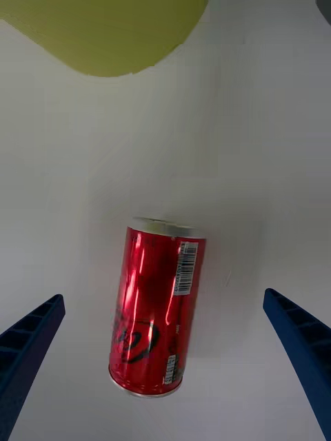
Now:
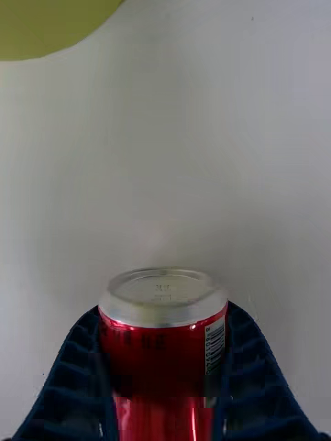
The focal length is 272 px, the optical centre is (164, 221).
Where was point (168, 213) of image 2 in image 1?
[180, 188]
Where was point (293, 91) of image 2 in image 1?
[281, 116]
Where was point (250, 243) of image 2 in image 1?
[234, 218]
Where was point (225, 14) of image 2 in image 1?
[242, 60]
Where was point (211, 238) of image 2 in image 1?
[207, 209]
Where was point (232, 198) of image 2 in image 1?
[226, 184]
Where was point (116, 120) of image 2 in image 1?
[158, 121]
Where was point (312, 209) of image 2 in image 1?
[282, 201]
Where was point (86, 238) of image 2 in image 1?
[124, 196]
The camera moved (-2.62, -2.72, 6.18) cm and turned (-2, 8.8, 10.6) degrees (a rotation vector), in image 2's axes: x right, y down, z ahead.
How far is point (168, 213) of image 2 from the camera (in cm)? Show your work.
In image 1: (180, 188)
Lens distortion: small
With the camera's turn undone = (180, 188) rotated by (2, -8.8, -10.6) degrees = (131, 180)
Disparity in x = 131 - 168 = -37 px
Pixels from centre = 131 - 164 = -33 px
Depth = (focal length * move right - pixels from centre * move ahead) / disparity = (272 * (-2.62) - (-33) * 6.18) / (-37) = (-712.64 - (-203.94)) / (-37) = -508.7 / (-37) = 13.7 cm
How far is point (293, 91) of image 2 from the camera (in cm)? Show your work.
In image 1: (281, 116)
Lens distortion: small
With the camera's turn undone = (281, 116) rotated by (2, -8.8, -10.6) degrees = (215, 95)
Disparity in x = 215 - 293 = -78 px
Pixels from centre = 215 - 164 = 51 px
Depth = (focal length * move right - pixels from centre * move ahead) / disparity = (272 * (-2.62) - 51 * 6.18) / (-78) = (-712.64 - 315.18) / (-78) = -1027.82 / (-78) = 13.2 cm
